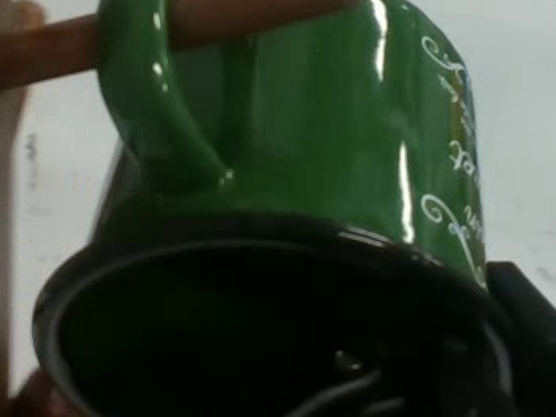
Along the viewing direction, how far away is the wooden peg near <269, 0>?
The wooden peg near <269, 0> sits about 151 mm away.

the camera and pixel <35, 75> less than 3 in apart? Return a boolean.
false

